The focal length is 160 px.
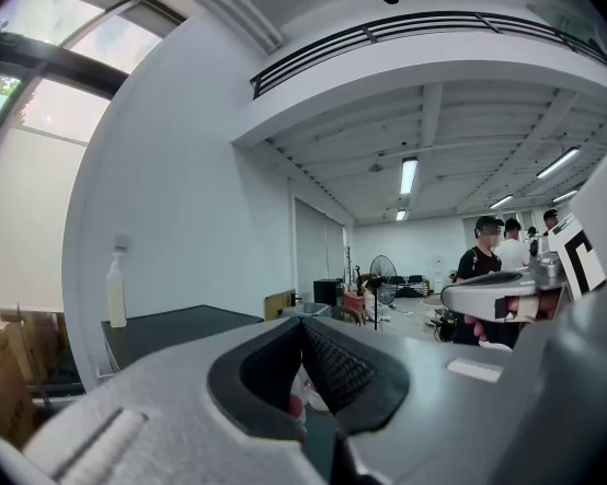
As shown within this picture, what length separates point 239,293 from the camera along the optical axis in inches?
58.14

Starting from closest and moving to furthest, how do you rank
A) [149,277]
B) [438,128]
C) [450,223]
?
[149,277], [438,128], [450,223]

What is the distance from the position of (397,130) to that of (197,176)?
86.98 inches

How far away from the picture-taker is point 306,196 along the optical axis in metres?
3.109

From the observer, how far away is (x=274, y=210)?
2.083 m

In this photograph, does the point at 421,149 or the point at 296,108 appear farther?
the point at 421,149

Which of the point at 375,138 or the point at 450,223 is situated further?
the point at 450,223

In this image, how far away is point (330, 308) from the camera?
6.680 feet

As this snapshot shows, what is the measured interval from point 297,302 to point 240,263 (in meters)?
1.058

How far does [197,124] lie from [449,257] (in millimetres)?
6129

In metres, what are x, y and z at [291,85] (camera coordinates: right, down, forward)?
(-0.097, -1.406, 1.139)

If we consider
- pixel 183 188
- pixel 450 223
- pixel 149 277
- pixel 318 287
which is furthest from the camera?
pixel 450 223

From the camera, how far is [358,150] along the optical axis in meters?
2.073

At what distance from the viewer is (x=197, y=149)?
1.159 meters

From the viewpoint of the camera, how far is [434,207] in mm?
4139

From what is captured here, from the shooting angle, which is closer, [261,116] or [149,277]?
[149,277]

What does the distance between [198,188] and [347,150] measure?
192.6cm

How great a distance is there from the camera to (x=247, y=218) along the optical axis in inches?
65.02

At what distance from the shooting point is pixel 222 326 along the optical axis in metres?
0.599

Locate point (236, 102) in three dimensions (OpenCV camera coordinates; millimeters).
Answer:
(-795, -1668, 1516)

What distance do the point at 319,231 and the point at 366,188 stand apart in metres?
1.391

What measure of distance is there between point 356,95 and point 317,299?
266.3cm

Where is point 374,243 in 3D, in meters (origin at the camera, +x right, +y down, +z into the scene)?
(2.207, 0.039, 4.940)
